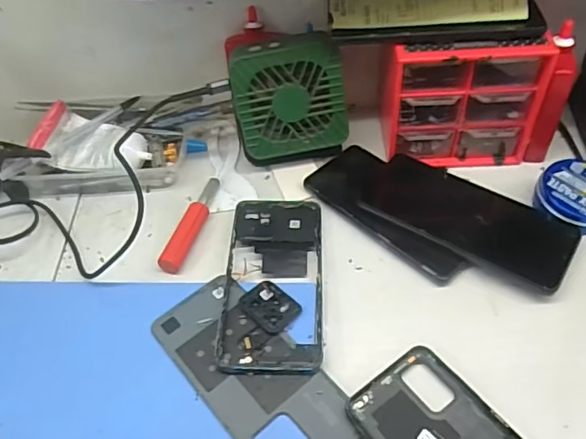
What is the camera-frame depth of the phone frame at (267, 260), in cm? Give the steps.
Edge pixels: (269, 200), (268, 372)
Physical size across the line of sight ≈ 13.6 cm
Size in pixels = √((269 − 268)² + (372 − 200)²) = 172 px
Focal length ≈ 530 px
Distance from the camera = focal length × physical size / size in pixels = 530 × 13.6 / 172 = 41.9 cm
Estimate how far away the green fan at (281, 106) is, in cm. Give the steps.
Edge pixels: (282, 34), (300, 159)
Physical size across the line of sight ≈ 11.5 cm
Size in pixels = √((300 − 282)² + (159 − 34)²) = 126 px
Distance from the camera = focal length × physical size / size in pixels = 530 × 11.5 / 126 = 48.4 cm
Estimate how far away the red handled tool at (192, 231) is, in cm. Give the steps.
Edge pixels: (218, 178), (165, 272)
Physical size across the line of sight ≈ 9.4 cm
Size in pixels = √((218 − 165)² + (272 − 178)²) = 108 px
Distance from the camera = focal length × physical size / size in pixels = 530 × 9.4 / 108 = 46.1 cm
